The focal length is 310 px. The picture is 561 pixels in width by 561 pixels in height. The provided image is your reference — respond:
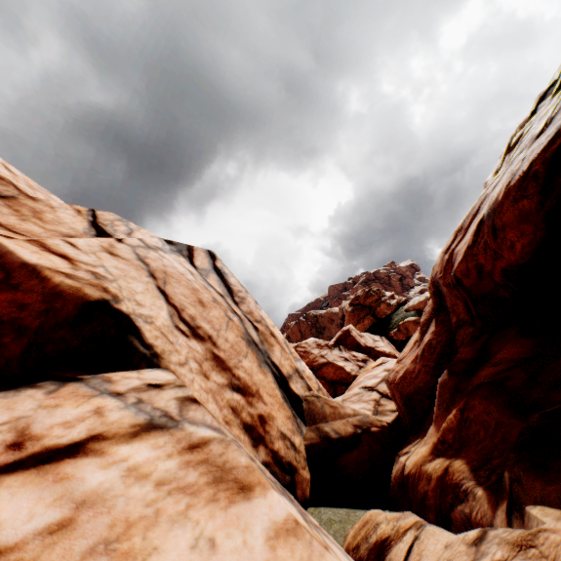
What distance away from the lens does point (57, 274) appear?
7.10 metres

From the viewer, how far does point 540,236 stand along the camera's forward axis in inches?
225

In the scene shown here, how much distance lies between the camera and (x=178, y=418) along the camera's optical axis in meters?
5.64

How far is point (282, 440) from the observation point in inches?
435

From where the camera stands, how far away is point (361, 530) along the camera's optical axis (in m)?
7.94

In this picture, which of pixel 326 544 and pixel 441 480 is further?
pixel 441 480

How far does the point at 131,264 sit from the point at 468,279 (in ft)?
31.8

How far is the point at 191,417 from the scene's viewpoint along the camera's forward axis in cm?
571

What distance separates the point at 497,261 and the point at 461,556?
17.8ft

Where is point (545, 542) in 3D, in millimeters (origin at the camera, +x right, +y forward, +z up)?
(2705, 3116, -2673)

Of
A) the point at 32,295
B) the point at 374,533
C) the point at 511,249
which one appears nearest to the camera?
the point at 511,249

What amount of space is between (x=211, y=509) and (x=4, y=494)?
2.38 m

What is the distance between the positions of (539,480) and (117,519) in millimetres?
5159

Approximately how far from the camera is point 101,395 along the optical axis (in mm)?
5889

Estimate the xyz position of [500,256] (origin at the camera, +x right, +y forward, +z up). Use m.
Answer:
(4.77, 6.58, 0.53)

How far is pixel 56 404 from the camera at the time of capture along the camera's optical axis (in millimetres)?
5452

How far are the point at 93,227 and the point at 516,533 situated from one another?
13586 millimetres

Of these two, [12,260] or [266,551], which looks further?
[12,260]

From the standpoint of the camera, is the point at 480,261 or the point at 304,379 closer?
the point at 480,261

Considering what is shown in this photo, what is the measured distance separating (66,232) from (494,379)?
1294 cm

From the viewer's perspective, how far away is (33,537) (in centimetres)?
340

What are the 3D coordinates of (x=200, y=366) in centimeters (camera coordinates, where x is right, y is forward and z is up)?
(-242, 968, -262)

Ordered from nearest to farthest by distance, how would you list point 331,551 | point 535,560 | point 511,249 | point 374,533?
point 535,560, point 331,551, point 511,249, point 374,533
